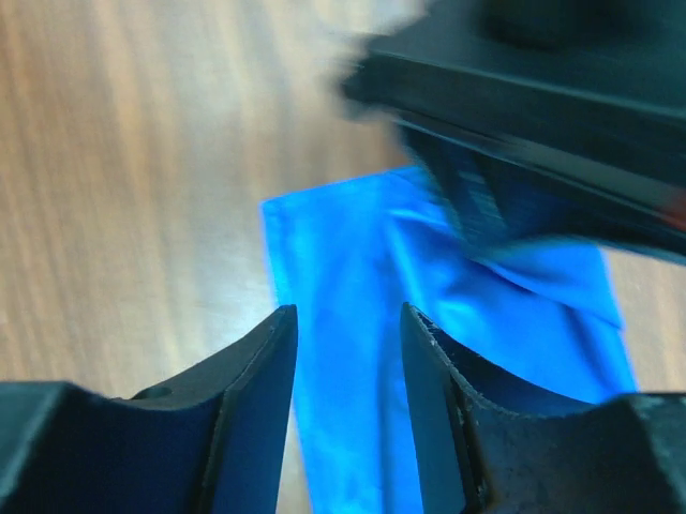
**Which is nearer in depth, point (199,328) or point (465,30)?
1. point (199,328) 2. point (465,30)**
2. point (465,30)

**checking depth order, point (130,88) or point (243,447) nearer the camera?
1. point (130,88) 2. point (243,447)**
2. point (243,447)

**If I'm looking through this camera, how far away is point (53,304)?
1. 185 millimetres 2. 378 millimetres 3. 1577 millimetres 4. 773 millimetres**
1. 185 millimetres

**Measure point (62,80) to point (199,328), straight line.
1. 124 millimetres 2. 70 millimetres**
1. 124 millimetres

**Point (558,323) — depth?
1. 316 millimetres 2. 177 millimetres 3. 99 millimetres 4. 56 millimetres**
2. 177 millimetres

**Can you tell how far point (62,80) is from the camera?
1. 183 millimetres 2. 54 millimetres 3. 100 millimetres**
1. 183 millimetres

**distance from point (53,304) to point (558,323)?
1. 435 millimetres 2. 221 millimetres 3. 858 millimetres**
2. 221 millimetres

